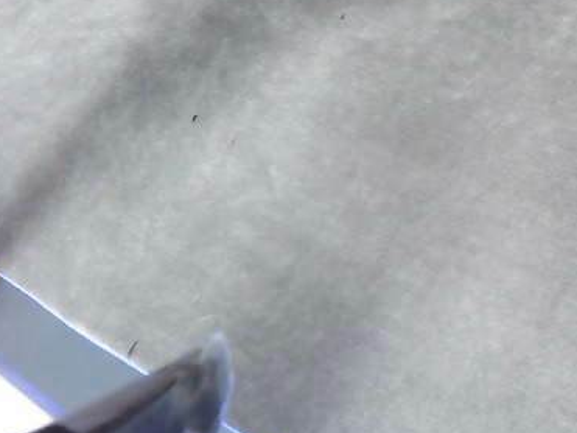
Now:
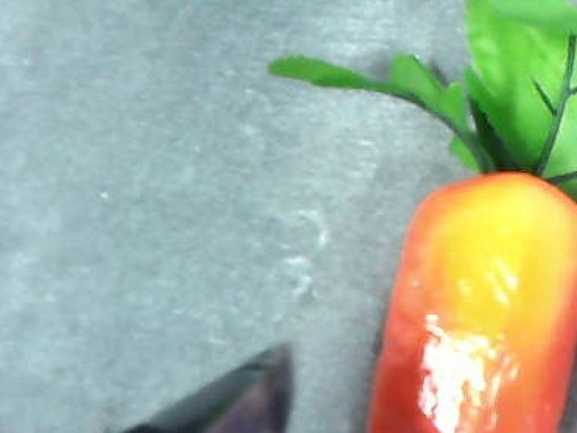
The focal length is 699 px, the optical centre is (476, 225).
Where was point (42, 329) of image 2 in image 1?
[576, 44]
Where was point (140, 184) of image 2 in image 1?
out of view
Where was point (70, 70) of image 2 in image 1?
out of view
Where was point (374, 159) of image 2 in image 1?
out of view
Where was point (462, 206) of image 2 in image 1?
out of view
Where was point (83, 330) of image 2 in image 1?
out of view
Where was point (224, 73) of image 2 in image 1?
out of view
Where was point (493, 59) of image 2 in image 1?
out of view
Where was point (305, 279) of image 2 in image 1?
out of view
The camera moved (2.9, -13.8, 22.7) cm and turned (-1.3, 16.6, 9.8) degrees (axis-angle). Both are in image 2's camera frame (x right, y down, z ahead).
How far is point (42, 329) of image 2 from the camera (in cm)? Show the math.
Same point in image 1: (576, 44)
Lens distortion: small
With the camera's turn undone = (576, 44) rotated by (1.3, -16.6, -9.8) degrees = (339, 28)
Shift in y = 28 − 329 = -301 px
Pixels from centre = 28 − 225 = -197 px
Depth = (focal length × move down − pixels from centre × move ahead) / shift = (699 × (-13.8) − (-197) × 22.7) / (-301) = (-9646.2 − (-4471.9)) / (-301) = -5174.3 / (-301) = 17.2 cm
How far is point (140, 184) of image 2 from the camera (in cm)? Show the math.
Same point in image 1: out of view, so can't triangulate
Estimated depth ≈ 18.5 cm
